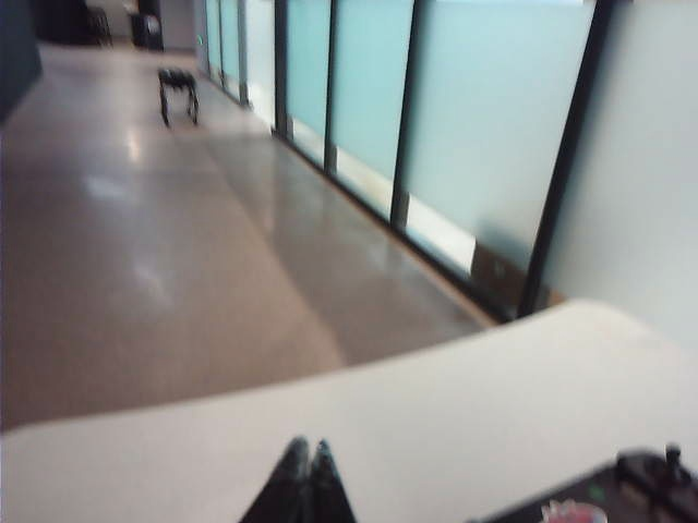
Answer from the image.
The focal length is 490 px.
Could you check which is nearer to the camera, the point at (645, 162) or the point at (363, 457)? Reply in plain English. The point at (363, 457) is closer to the camera.
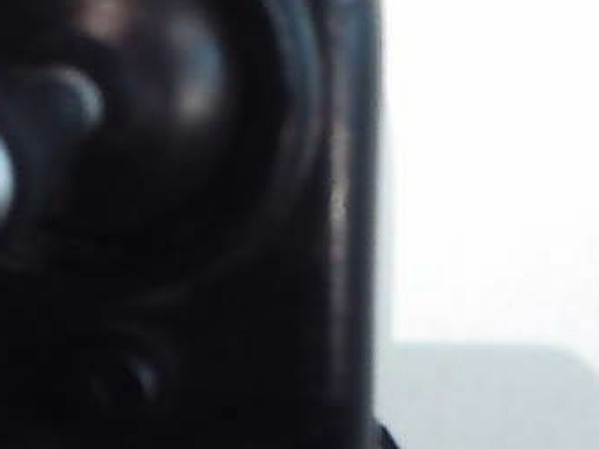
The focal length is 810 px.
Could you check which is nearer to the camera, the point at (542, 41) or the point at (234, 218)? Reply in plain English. The point at (234, 218) is closer to the camera.
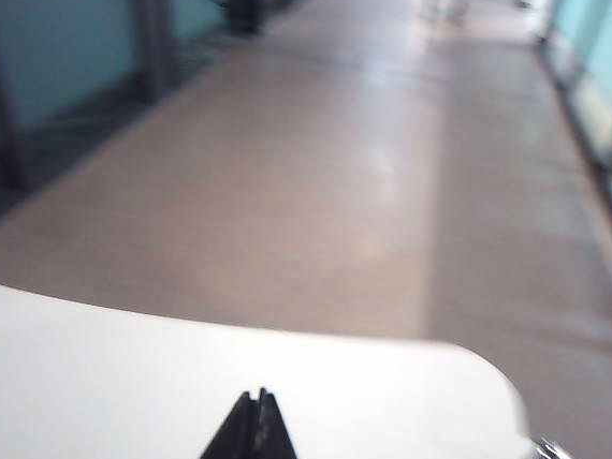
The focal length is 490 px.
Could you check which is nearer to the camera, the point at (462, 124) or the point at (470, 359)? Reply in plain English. The point at (470, 359) is closer to the camera.
